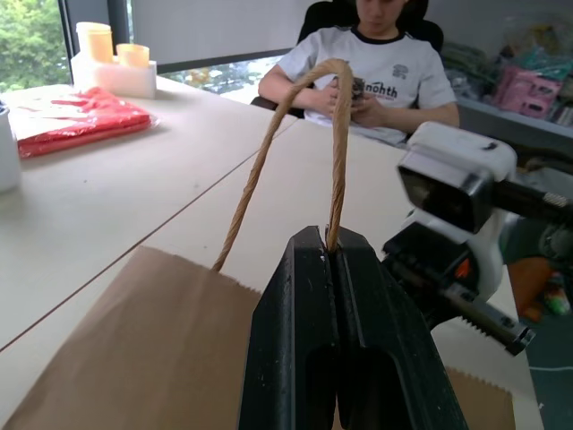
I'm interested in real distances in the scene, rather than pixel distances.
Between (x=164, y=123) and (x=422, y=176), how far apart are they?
54.4cm

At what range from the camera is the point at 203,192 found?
0.457 meters

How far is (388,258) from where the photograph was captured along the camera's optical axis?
0.205 meters

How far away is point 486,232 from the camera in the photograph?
7.84 inches

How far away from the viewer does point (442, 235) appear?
20.7 cm

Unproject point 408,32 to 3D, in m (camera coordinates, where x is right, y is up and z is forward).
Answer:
(0.402, 0.600, 1.147)

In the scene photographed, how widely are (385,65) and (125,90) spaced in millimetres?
768

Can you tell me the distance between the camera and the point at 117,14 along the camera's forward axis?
92.0 centimetres

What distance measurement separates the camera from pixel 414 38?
1.140 meters

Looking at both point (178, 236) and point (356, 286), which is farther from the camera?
point (178, 236)

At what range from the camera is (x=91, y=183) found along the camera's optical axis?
0.431m

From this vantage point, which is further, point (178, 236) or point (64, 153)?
point (64, 153)

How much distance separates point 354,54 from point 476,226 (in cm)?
105.8

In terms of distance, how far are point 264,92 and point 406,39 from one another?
47.2 centimetres

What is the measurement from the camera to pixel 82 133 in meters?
0.494

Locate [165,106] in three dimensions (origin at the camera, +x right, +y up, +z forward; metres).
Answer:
(-0.238, 0.216, 0.693)

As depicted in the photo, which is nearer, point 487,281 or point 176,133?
point 487,281
